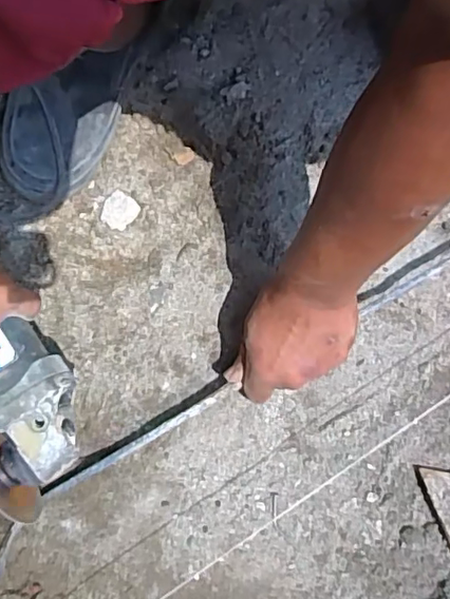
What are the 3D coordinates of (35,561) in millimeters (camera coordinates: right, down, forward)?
(-165, 229, 530)

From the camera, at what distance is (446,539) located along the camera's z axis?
51.5 cm

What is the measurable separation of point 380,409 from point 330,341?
0.11m

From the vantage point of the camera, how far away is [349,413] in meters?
0.56

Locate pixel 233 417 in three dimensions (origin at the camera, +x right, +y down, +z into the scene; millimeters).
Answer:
(8, 108, 557)

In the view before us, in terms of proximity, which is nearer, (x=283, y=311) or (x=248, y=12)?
(x=283, y=311)

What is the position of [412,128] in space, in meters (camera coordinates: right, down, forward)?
(0.093, -0.085, 0.303)

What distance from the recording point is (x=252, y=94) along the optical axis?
2.053 feet

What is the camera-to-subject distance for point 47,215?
2.045ft

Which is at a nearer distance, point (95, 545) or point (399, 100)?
point (399, 100)

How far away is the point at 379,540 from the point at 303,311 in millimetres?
216

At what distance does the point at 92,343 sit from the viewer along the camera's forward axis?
23.84 inches

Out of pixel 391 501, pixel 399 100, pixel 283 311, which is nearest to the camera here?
pixel 399 100

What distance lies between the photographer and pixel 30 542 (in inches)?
21.02

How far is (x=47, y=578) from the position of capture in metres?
0.53

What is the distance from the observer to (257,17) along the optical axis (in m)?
0.63

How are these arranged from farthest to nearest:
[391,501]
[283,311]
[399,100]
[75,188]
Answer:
[75,188]
[391,501]
[283,311]
[399,100]

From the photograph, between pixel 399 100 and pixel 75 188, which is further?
pixel 75 188

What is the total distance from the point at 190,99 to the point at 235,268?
0.609 feet

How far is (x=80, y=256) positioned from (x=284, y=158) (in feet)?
0.75

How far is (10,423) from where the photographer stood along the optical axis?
0.47m

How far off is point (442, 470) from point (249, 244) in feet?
0.89

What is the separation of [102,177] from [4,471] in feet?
0.99
